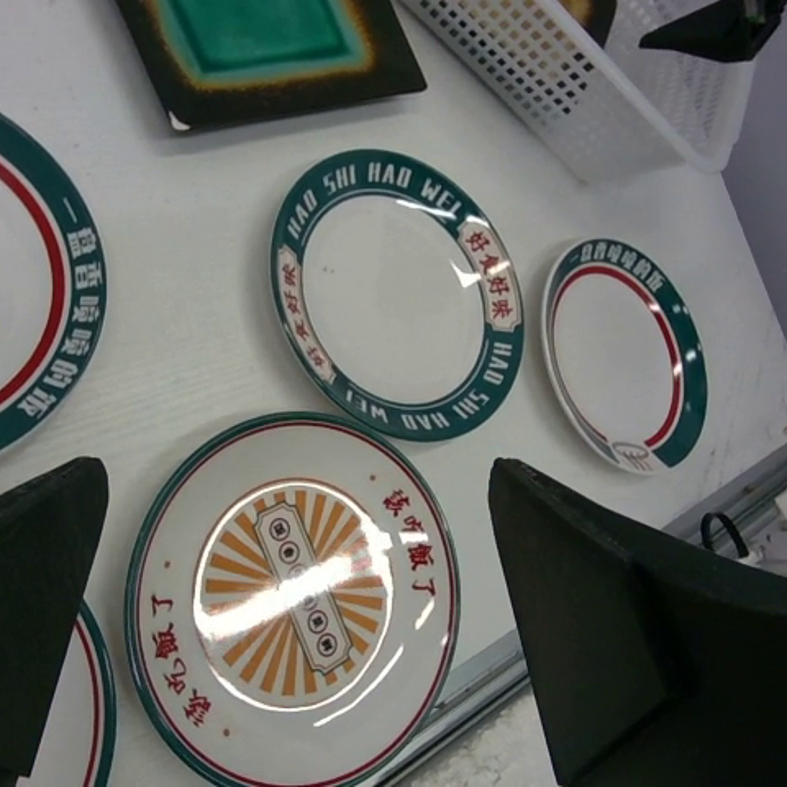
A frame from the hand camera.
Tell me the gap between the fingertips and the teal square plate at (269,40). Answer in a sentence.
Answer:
The distance separating the teal square plate at (269,40) from the fingertips is 0.371 m.
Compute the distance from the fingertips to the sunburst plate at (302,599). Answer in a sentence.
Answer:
The distance separating the sunburst plate at (302,599) from the fingertips is 0.223 m.
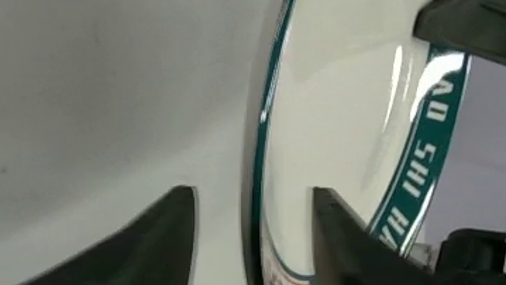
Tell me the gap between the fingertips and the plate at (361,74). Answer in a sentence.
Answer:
The distance separating the plate at (361,74) from the fingertips is 0.084 m.
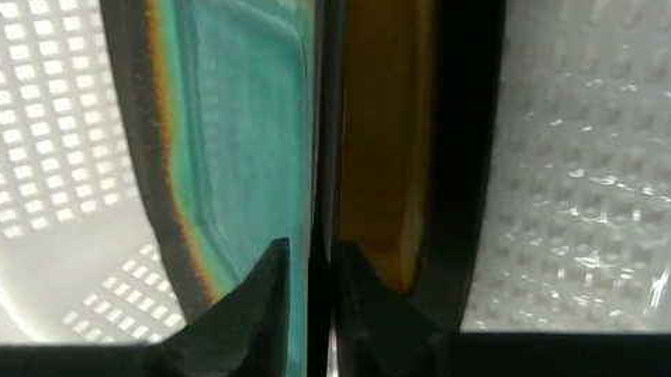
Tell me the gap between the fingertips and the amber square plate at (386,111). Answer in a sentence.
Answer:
The distance separating the amber square plate at (386,111) from the fingertips is 0.084 m.
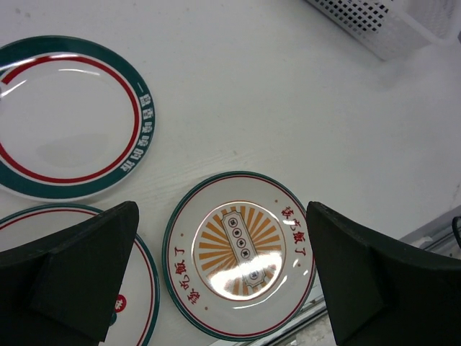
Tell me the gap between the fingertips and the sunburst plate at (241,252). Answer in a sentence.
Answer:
The distance separating the sunburst plate at (241,252) from the fingertips is 0.214 m.
